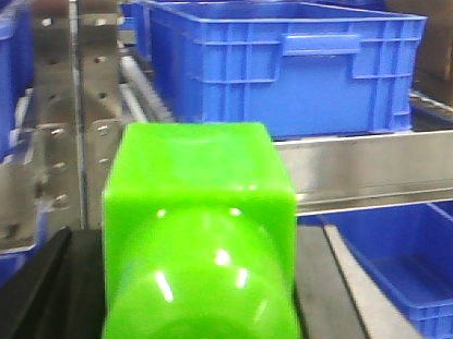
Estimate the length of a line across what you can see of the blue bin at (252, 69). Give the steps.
True span ≈ 40.1 cm
Edges: (155, 69), (413, 69)
Span in the image = 413 - 155 = 258 px
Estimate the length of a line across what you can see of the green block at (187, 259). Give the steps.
True span ≈ 3.1 cm
Edges: (105, 259), (294, 259)
Span in the image = 294 - 105 = 189 px
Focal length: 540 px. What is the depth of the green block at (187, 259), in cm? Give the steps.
Distance = focal length × true span / span in the image = 540 × 3.1 / 189 = 8.9 cm
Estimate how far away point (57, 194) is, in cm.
65.2
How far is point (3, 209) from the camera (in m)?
0.613
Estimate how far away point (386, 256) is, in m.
1.305
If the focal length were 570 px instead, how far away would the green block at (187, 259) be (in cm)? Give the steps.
Distance = focal length × true span / span in the image = 570 × 3.1 / 189 = 9.3 cm
